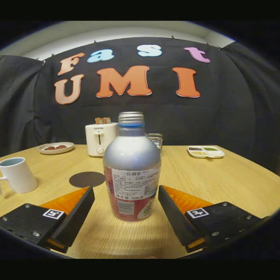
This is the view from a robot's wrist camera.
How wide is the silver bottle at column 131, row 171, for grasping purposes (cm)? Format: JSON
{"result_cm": 6.8}
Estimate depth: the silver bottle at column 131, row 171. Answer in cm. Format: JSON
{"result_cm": 13.4}
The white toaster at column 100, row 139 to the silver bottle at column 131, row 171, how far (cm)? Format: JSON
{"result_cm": 42.6}
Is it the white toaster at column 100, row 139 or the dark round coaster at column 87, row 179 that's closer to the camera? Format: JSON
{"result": "dark round coaster"}
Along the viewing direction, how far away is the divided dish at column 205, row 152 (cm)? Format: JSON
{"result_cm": 51.3}
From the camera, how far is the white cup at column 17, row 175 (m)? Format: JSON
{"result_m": 0.221}
